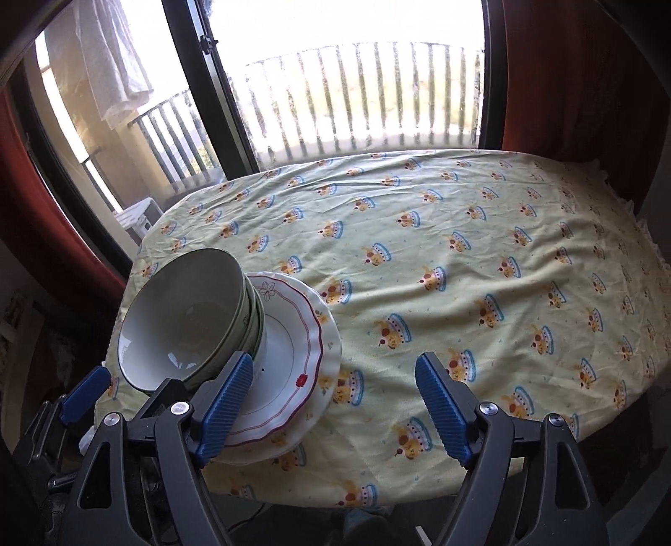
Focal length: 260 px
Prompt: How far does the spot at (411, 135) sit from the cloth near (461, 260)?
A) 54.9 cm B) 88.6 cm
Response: A)

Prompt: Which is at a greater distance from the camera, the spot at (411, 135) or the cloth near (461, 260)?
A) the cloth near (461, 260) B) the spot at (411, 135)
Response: B)

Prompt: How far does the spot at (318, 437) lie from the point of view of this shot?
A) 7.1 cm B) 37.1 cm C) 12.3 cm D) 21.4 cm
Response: D)

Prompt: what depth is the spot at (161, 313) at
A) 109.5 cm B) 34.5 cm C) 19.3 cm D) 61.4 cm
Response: C)

